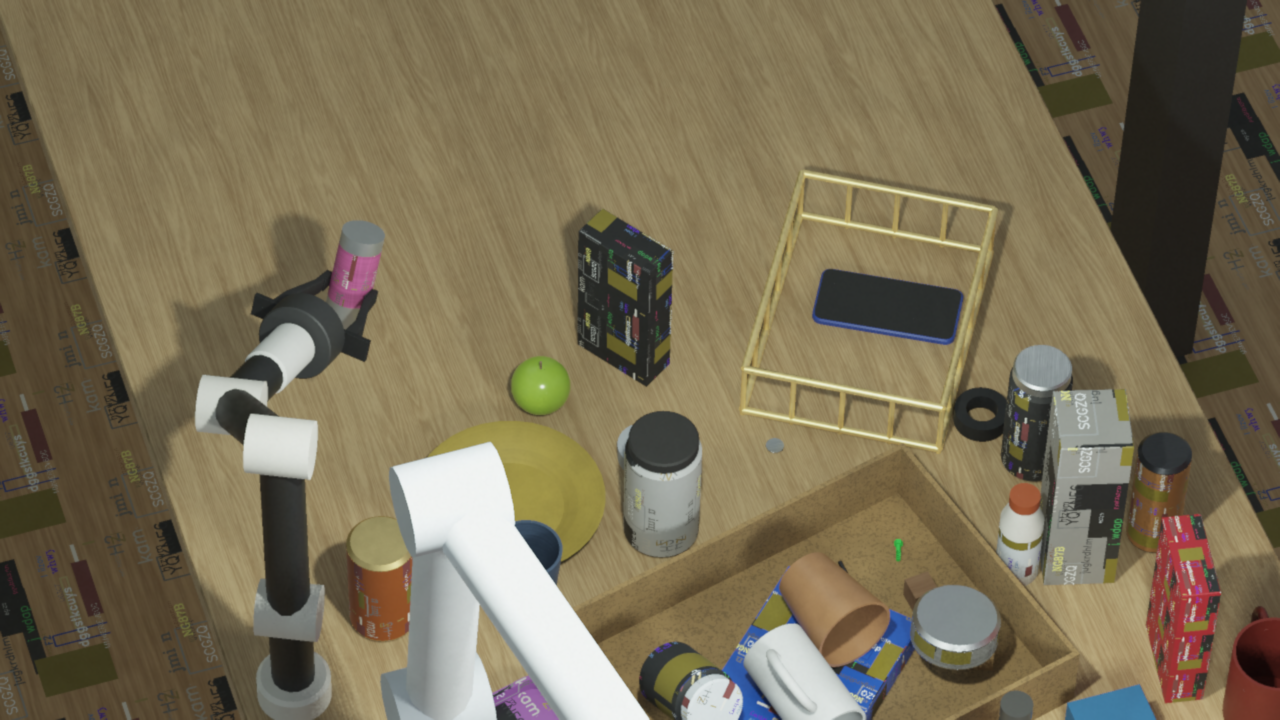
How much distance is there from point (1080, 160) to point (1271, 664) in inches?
70.26

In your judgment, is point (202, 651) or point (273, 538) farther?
point (202, 651)

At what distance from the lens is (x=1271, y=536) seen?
627.5 centimetres

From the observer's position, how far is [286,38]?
17.993 feet

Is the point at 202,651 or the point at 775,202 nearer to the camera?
the point at 775,202

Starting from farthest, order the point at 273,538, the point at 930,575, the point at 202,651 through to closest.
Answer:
1. the point at 202,651
2. the point at 930,575
3. the point at 273,538

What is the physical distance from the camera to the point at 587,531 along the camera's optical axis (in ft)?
16.580

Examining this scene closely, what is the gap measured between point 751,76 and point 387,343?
52.7cm

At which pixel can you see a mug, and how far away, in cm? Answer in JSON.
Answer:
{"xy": [1254, 671], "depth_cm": 496.4}

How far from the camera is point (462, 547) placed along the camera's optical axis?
434.9 centimetres

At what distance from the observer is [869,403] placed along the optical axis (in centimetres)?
518.3

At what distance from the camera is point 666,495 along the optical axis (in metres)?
4.974

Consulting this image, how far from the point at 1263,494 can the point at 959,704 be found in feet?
4.763

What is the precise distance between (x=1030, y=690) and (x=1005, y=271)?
1.870ft

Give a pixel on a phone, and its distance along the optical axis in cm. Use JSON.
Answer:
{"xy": [887, 306], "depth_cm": 525.2}

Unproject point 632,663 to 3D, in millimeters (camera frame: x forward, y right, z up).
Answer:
(4973, -7, -294)

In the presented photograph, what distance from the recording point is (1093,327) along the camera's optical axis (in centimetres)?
525.0

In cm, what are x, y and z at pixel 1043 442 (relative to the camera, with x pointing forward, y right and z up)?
(506.8, 39.8, -8.1)

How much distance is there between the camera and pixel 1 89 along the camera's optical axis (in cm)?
670.4
